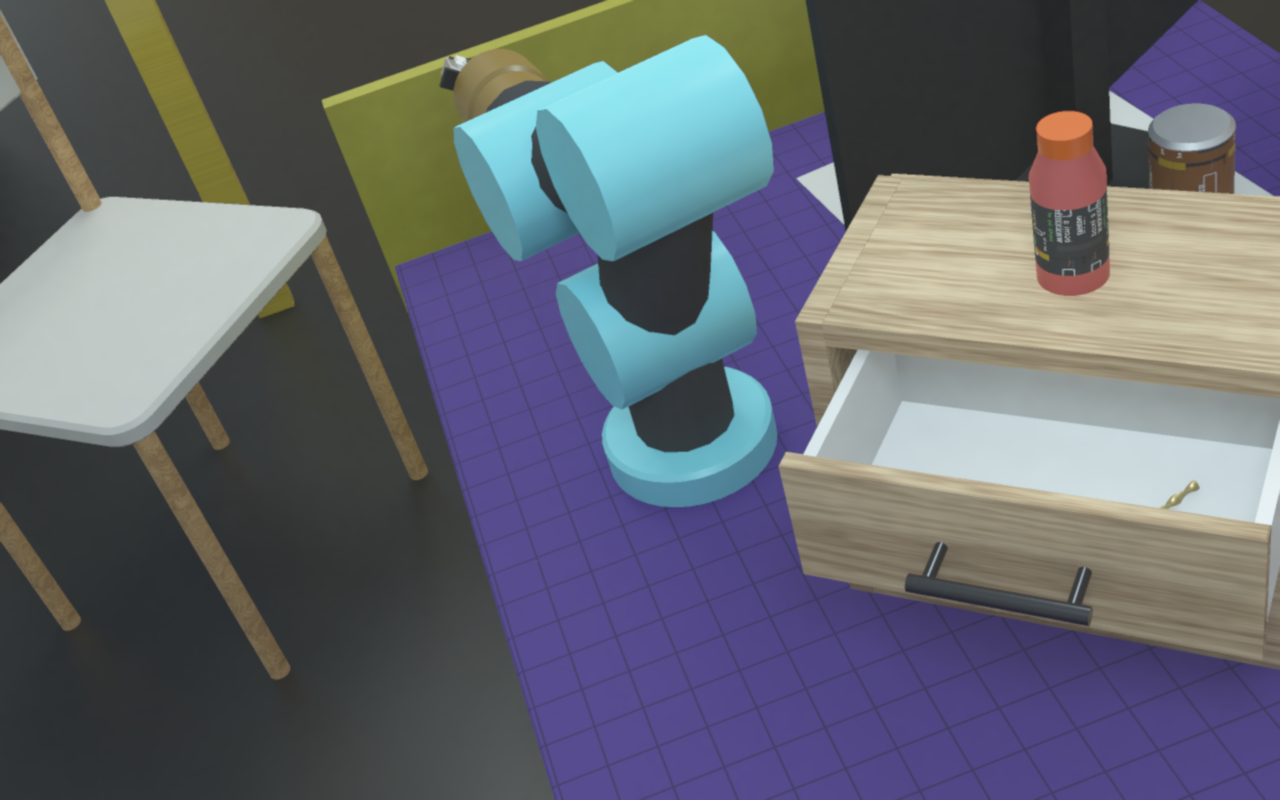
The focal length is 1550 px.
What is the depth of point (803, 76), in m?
1.686
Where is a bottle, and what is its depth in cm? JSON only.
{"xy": [1069, 207], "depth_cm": 87.4}
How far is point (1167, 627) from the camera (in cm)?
84.3
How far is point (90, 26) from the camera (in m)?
3.928
